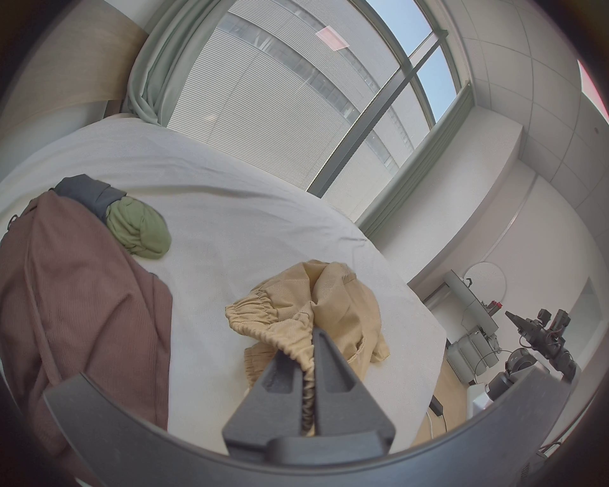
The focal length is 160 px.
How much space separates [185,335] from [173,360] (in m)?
0.038

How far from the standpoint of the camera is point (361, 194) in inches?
68.52

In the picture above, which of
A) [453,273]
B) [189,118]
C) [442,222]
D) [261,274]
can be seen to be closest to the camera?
[261,274]

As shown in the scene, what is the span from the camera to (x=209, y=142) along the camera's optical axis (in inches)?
36.32

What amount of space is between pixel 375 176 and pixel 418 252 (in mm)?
1046

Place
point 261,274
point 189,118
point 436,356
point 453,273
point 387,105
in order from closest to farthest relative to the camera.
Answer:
point 261,274 < point 436,356 < point 189,118 < point 387,105 < point 453,273

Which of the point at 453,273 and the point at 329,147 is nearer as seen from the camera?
the point at 329,147

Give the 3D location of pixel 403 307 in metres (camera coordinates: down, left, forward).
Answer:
(0.296, -0.461, 0.659)

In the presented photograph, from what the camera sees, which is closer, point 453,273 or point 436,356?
point 436,356

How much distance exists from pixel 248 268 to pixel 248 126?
43.98 inches

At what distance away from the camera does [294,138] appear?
46.05 inches

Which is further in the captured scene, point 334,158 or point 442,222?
point 442,222

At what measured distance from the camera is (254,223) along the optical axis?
0.472m

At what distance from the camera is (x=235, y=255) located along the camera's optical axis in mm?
333

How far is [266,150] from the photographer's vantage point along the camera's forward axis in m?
1.148

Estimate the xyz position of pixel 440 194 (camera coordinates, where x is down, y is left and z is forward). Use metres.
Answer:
(-0.602, -1.665, 1.607)

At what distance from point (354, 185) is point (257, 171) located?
105.4cm

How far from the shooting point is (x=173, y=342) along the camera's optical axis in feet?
0.498

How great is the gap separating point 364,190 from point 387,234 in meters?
0.708

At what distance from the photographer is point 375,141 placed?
1354 millimetres

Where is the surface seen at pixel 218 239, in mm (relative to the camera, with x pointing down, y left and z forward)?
(-9, 188, 334)

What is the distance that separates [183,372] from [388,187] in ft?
6.821

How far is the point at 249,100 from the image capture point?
84.7 centimetres
